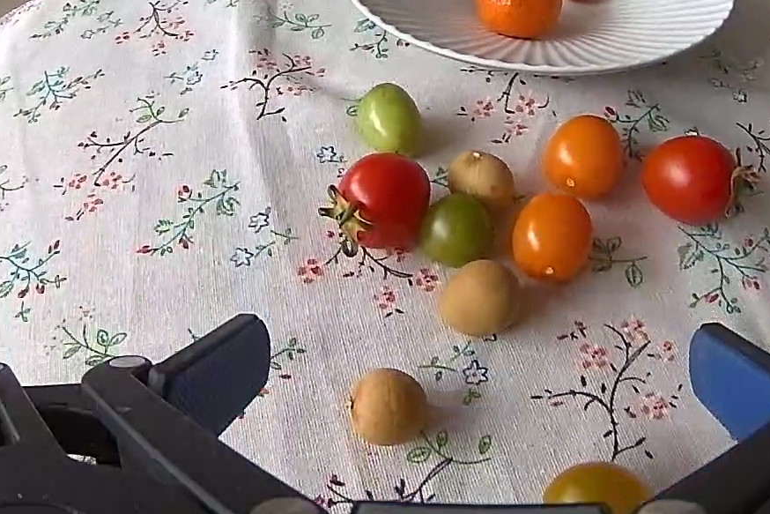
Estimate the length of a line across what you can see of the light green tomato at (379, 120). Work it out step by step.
Real size ≈ 2.9 cm
Edge pixels: (355, 120), (421, 120)
Size in the image = 421 − 355 = 66 px
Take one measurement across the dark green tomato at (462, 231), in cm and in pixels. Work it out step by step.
Real size ≈ 2.7 cm
Edge pixels: (421, 228), (495, 234)
Size in the image = √((495 − 421)² + (234 − 228)²) = 74 px
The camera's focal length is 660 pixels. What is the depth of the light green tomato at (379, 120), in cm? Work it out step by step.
Depth = focal length × real size ÷ size in the image = 660 × 2.9 ÷ 66 = 29.0 cm
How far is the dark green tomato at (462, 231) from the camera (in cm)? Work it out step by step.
Depth = focal length × real size ÷ size in the image = 660 × 2.7 ÷ 74 = 24.1 cm
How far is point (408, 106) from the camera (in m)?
0.278
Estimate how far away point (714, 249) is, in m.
0.257
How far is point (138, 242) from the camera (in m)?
0.247
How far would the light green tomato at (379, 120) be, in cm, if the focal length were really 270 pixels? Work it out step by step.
Depth = focal length × real size ÷ size in the image = 270 × 2.9 ÷ 66 = 11.9 cm
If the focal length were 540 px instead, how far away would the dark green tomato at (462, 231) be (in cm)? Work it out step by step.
Depth = focal length × real size ÷ size in the image = 540 × 2.7 ÷ 74 = 19.7 cm
